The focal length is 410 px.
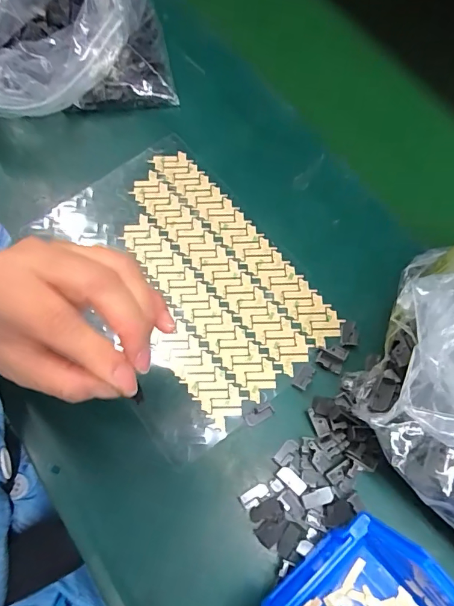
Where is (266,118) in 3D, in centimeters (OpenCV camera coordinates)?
(3.7, -17.4, 41.8)

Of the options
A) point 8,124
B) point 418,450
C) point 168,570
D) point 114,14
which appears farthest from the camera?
point 8,124

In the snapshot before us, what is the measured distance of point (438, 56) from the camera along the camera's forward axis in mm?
891

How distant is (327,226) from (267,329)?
0.11 m

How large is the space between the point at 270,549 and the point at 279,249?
0.23 m

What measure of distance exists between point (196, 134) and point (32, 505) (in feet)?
1.18

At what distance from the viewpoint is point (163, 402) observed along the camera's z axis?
0.30 meters

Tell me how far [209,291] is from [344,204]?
146 mm

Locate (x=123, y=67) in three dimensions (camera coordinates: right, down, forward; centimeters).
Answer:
(-9.9, -22.0, 40.7)

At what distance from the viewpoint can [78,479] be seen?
0.920ft

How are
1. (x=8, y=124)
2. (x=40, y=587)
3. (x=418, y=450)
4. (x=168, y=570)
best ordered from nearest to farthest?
(x=418, y=450)
(x=168, y=570)
(x=40, y=587)
(x=8, y=124)

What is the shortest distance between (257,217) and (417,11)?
2.356ft

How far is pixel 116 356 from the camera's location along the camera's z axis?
21.5cm

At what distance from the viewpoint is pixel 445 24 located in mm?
816

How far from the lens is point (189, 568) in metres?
0.26

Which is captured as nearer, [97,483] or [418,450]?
[418,450]

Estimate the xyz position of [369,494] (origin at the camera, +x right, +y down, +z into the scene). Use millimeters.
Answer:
(100, 136, 284)

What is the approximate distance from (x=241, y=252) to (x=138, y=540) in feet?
0.78

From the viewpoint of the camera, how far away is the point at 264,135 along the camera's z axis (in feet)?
1.35

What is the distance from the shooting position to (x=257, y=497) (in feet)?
0.91

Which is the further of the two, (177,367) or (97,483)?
(177,367)

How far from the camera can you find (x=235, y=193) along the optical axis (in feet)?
1.25

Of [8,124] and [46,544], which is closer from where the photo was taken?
[46,544]
